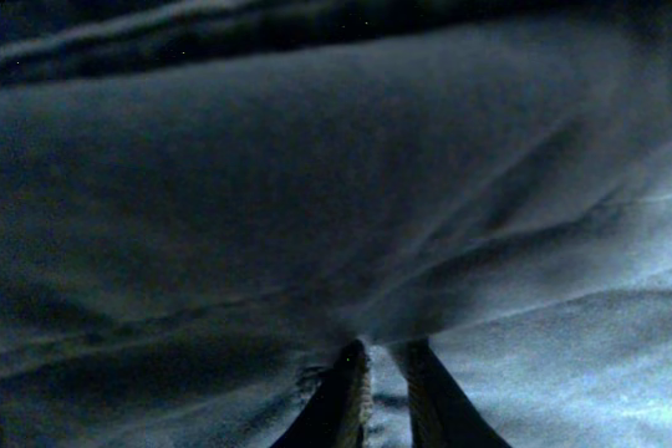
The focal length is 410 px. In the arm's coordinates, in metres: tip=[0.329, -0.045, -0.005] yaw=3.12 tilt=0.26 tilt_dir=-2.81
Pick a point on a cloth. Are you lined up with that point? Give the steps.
Cloth: at (485, 186)
Going straight down, the gripper lands at: (375, 342)
Gap right in the image ≈ 0.028 m
Gap up in the image ≈ 0.040 m
Image right, in the arm's axes = (cos(yaw), sin(yaw)) = (cos(3.12), sin(3.12)) = (-1.000, 0.022)
Image up, in the arm's axes = (-sin(yaw), cos(yaw)) = (-0.022, -1.000)
Move = gap right * image right + gap up * image up = 0.028 * (-1.000, 0.022) + 0.040 * (-0.022, -1.000) = (-0.029, -0.039) m
Target = tip + move = (0.329, -0.045) + (-0.029, -0.039) = (0.300, -0.084) m
Length of the move = sqrt((-0.029)^2 + (-0.039)^2) = 0.049 m
Lined up (within 0.02 m)? 0.049 >= 0.02, so no
